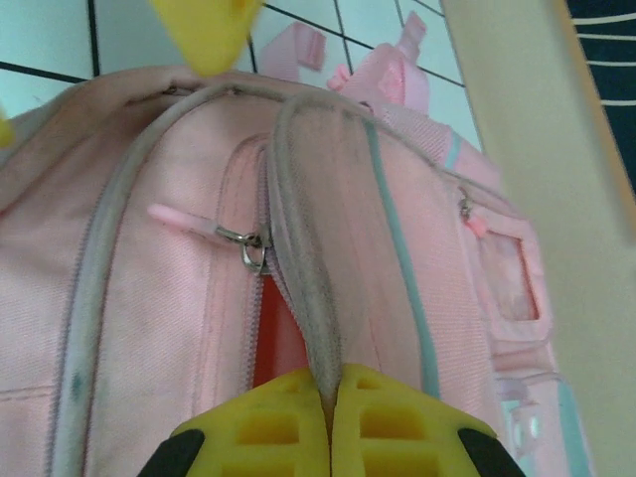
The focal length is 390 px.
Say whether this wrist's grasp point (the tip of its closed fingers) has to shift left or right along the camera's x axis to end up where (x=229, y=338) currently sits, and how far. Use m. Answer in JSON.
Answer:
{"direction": "left", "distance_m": 0.029}

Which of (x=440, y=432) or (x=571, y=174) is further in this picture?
(x=571, y=174)

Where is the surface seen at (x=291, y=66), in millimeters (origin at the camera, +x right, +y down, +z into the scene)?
(-20, -133, 295)

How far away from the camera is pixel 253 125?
156 mm

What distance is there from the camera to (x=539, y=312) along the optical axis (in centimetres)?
29.6

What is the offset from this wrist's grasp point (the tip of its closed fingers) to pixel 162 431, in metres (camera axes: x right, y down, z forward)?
(-0.045, 0.018, 0.015)

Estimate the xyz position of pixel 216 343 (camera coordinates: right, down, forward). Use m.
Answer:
(-0.031, 0.030, 0.118)

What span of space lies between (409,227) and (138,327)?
110 millimetres

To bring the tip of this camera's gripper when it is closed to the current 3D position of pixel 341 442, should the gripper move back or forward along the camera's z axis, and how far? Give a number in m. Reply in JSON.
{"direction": "back", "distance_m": 0.034}

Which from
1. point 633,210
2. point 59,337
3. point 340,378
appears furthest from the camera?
point 633,210

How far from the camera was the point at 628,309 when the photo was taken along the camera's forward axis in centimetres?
38.5

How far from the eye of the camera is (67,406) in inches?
4.03

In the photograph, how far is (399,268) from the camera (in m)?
0.15

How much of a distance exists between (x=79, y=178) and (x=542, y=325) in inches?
12.12

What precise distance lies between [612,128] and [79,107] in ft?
1.53

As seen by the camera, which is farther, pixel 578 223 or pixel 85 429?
pixel 578 223

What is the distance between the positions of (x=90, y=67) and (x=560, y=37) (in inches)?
18.29

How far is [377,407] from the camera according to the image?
0.07 metres

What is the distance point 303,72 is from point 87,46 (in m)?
0.15

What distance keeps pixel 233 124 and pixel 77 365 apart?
0.318ft

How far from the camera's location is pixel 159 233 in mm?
125

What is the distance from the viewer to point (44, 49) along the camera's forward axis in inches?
7.53

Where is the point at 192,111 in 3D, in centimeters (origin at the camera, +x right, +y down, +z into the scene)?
(-4.7, -4.9, 14.8)

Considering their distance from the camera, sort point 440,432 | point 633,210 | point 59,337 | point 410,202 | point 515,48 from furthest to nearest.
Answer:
1. point 515,48
2. point 633,210
3. point 410,202
4. point 59,337
5. point 440,432

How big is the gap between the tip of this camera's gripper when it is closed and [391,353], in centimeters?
4.0

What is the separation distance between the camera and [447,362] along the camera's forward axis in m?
0.15
